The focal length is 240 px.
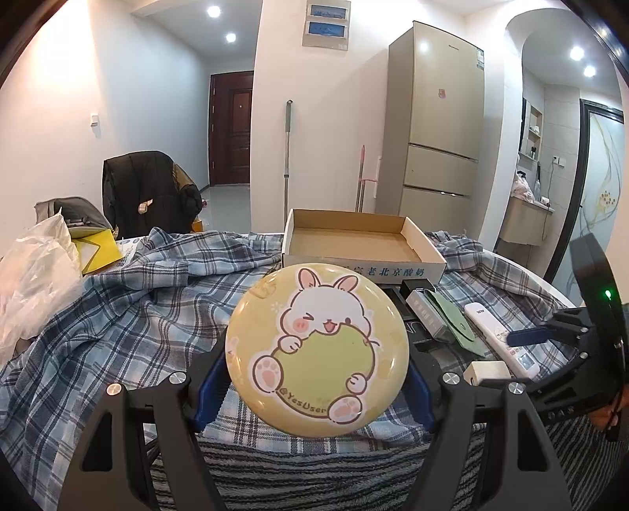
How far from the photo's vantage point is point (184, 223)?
1327 millimetres

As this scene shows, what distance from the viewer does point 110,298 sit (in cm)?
22.0

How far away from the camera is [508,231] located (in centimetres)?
151.6

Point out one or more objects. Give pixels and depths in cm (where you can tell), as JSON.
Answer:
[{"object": "plaid cloth", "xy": [130, 314], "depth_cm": 23.7}, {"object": "round yellow bunny tin", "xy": [316, 349], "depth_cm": 8.1}, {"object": "cardboard tray", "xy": [360, 258]}]

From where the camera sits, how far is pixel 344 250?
1.351ft

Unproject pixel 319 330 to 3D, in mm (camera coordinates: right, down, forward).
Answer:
(2, 24, 86)

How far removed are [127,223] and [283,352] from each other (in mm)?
1515

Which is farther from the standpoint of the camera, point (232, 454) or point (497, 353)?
point (497, 353)

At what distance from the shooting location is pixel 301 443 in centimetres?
14.4

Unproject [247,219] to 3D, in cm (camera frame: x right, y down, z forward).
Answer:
(-73.6, -51.3, 257.9)

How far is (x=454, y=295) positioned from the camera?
33.0 centimetres

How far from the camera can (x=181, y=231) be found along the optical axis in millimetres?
1337

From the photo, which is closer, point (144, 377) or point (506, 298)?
point (144, 377)

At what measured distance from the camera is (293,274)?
0.322 ft

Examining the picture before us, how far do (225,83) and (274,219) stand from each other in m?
3.355

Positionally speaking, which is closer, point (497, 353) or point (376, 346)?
point (376, 346)

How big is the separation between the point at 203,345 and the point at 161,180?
1.321m

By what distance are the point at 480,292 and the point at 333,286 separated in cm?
36.7
